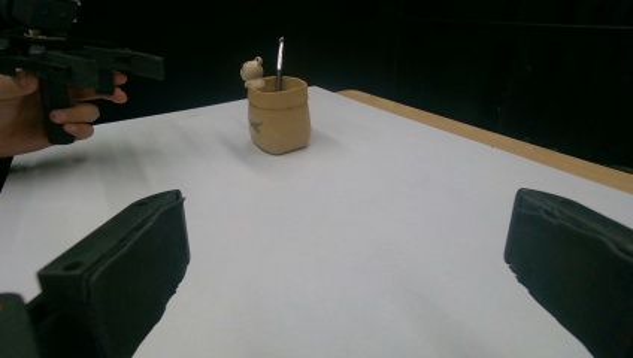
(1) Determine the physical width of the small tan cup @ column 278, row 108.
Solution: around 7.2 cm
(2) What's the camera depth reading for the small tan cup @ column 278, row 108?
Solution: around 36.7 cm
